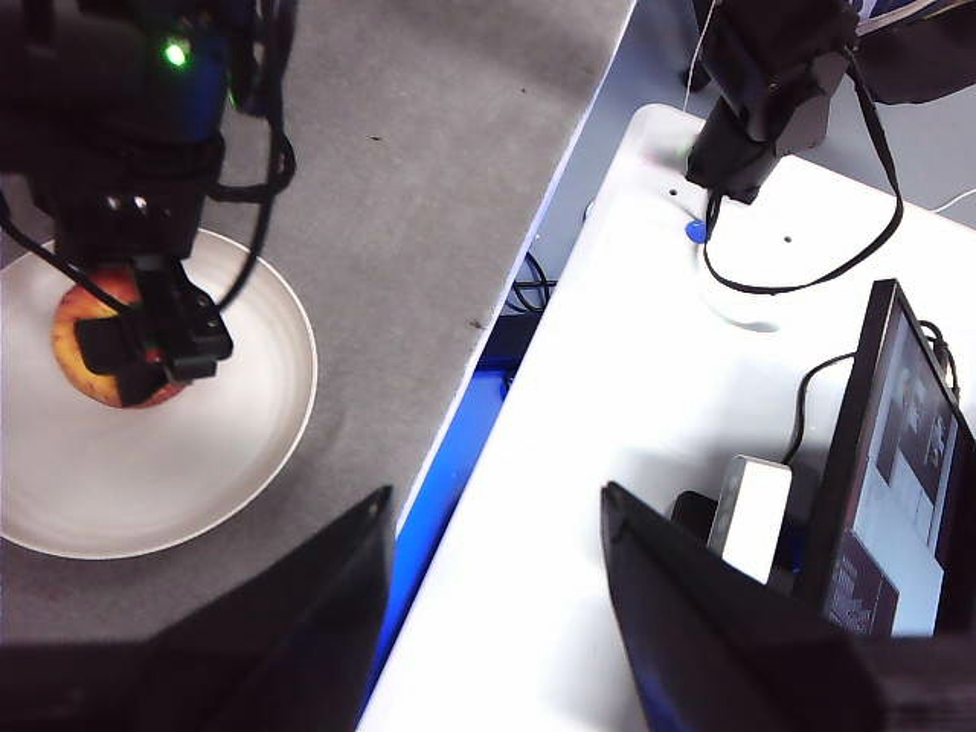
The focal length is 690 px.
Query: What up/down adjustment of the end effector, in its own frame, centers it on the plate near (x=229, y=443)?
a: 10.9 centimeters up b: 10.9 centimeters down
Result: b
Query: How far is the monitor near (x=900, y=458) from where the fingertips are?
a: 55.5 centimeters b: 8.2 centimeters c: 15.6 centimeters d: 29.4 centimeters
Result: d
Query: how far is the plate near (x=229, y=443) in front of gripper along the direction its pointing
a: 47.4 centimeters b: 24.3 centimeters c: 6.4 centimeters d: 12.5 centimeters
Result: b
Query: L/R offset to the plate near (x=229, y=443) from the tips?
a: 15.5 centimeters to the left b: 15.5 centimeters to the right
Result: a
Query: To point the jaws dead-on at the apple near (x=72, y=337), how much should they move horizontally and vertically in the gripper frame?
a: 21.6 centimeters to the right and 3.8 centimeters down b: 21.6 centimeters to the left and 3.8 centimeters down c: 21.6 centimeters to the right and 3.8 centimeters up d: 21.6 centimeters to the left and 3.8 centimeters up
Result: b
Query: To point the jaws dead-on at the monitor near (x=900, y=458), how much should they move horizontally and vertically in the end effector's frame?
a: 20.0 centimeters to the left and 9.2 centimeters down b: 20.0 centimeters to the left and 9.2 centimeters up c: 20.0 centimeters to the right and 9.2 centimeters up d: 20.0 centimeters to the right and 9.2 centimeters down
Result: d
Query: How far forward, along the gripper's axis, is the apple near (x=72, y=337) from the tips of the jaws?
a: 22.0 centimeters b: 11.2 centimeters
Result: a
